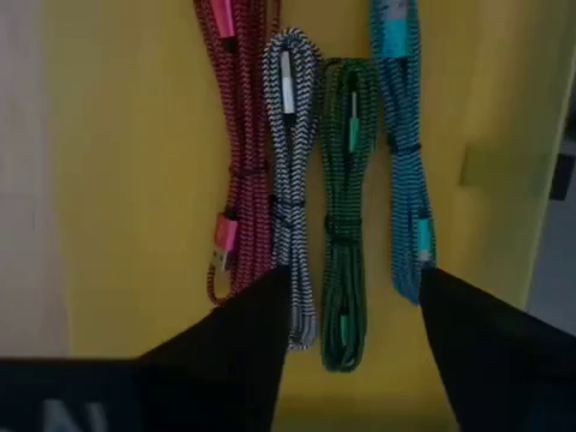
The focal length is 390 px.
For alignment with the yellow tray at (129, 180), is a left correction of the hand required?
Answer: yes
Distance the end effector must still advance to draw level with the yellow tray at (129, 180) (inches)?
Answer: 3.9 in
